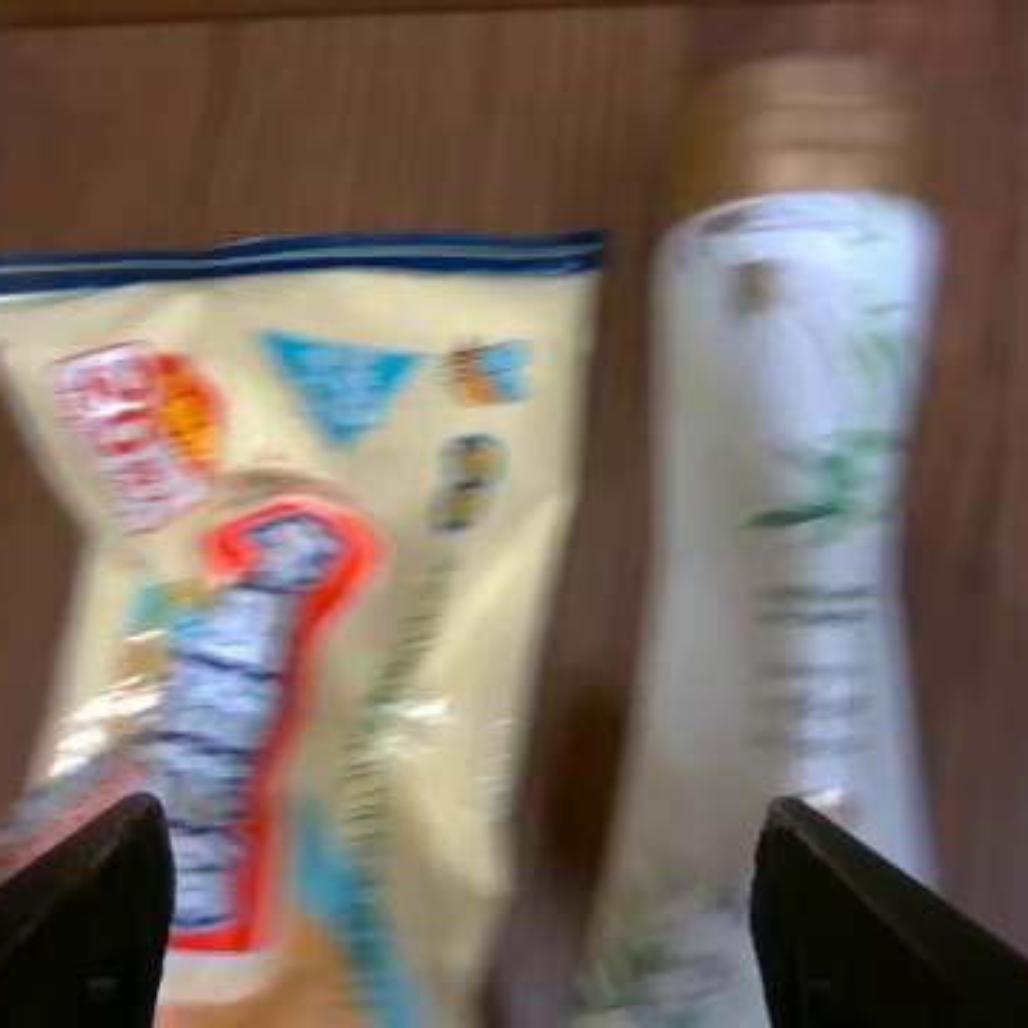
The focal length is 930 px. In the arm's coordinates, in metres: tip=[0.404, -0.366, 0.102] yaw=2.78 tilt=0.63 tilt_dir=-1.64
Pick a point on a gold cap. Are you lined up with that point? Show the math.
Gold cap: at (792, 124)
Going straight down, the gripper lands at: (558, 756)
Gap right in the picture: about 0.046 m
Gap up in the picture: about 0.113 m
Picture right, in the arm's axes = (cos(yaw), sin(yaw)) = (cos(2.78), sin(2.78)) = (-0.935, 0.354)
Picture up, in the arm's axes = (-sin(yaw), cos(yaw)) = (-0.354, -0.935)
Move = gap right * picture right + gap up * picture up = 0.046 * (-0.935, 0.354) + 0.113 * (-0.354, -0.935) = (-0.083, -0.089) m
New position = tip + move = (0.404, -0.366) + (-0.083, -0.089) = (0.321, -0.455) m
Distance to move = sqrt((-0.083)^2 + (-0.089)^2) = 0.122 m
Lined up (within 0.02 m)? 0.122 >= 0.02, so no
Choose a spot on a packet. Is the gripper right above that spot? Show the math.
Packet: at (298, 398)
Going straight down, the gripper lands at: (558, 756)
Gap right in the picture: about -0.051 m
Gap up in the picture: about 0.073 m
Picture right, in the arm's axes = (cos(yaw), sin(yaw)) = (cos(2.78), sin(2.78)) = (-0.935, 0.354)
Picture up, in the arm's axes = (-sin(yaw), cos(yaw)) = (-0.354, -0.935)
Move = gap right * picture right + gap up * picture up = -0.051 * (-0.935, 0.354) + 0.073 * (-0.354, -0.935) = (0.022, -0.086) m
New position = tip + move = (0.404, -0.366) + (0.022, -0.086) = (0.426, -0.452) m
Distance to move = sqrt(0.022^2 + (-0.086)^2) = 0.089 m
Lined up (within 0.02 m)? 0.089 >= 0.02, so no
